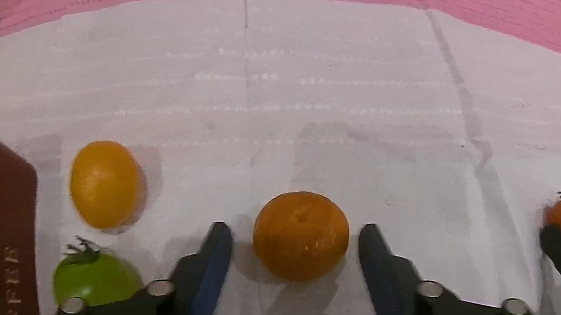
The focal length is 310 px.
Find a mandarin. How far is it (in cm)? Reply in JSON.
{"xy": [301, 236], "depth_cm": 10.7}
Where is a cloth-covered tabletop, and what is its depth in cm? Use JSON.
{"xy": [342, 91], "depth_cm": 16.9}
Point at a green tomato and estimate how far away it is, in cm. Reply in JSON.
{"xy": [95, 278], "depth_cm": 8.9}
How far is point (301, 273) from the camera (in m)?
0.11
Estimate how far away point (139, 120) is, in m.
0.15
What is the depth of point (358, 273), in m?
0.13
